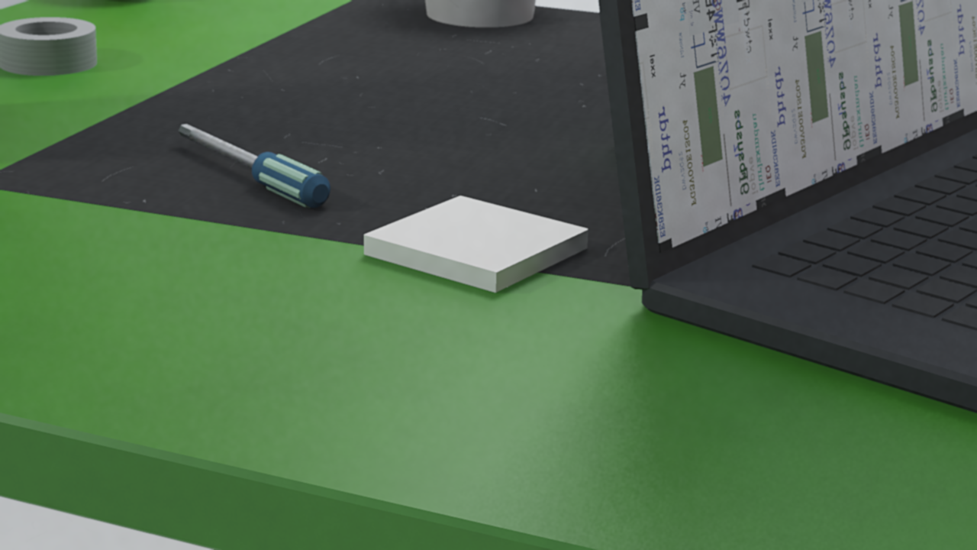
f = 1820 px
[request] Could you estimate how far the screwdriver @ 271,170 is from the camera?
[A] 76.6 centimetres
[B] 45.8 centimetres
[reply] [A]
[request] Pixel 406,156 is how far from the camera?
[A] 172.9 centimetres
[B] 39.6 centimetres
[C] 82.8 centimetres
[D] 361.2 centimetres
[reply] [C]
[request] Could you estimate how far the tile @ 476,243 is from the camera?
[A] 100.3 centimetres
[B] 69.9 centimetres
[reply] [B]
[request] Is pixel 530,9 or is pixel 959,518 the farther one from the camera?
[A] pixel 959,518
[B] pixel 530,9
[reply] [B]
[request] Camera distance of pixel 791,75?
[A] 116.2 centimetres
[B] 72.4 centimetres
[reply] [B]
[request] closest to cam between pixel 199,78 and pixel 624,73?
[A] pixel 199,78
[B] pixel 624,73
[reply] [B]
